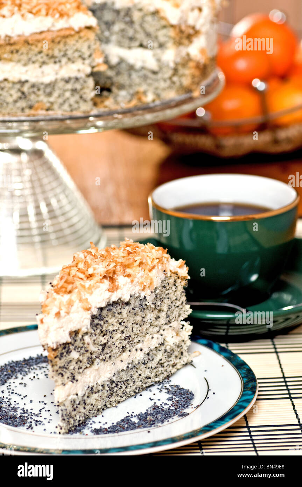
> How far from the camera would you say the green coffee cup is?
57.9 cm
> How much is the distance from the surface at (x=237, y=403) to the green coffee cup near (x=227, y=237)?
12.1 cm
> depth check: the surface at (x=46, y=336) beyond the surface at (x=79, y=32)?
No
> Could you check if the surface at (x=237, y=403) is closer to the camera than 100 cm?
Yes
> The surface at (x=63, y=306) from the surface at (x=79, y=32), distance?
29.3 cm
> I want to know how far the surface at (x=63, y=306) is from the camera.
49.5 cm
